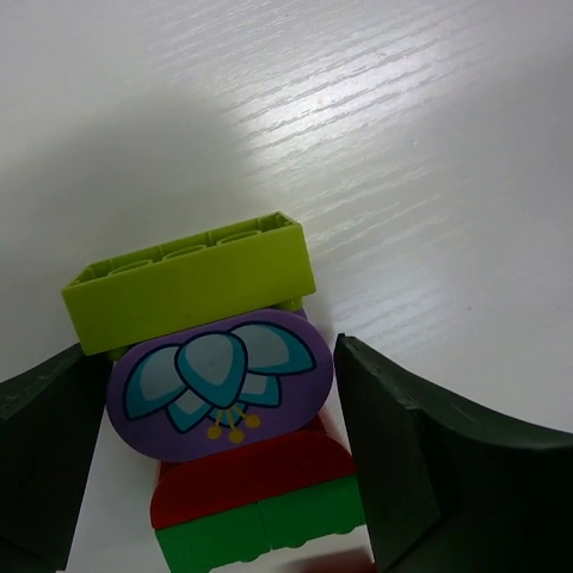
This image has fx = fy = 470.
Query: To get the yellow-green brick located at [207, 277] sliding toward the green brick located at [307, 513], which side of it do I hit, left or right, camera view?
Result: Left
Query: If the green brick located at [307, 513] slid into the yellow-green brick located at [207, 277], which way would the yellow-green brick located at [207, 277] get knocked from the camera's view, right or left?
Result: Left
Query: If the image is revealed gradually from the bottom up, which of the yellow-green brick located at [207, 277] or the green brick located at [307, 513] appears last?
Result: The yellow-green brick
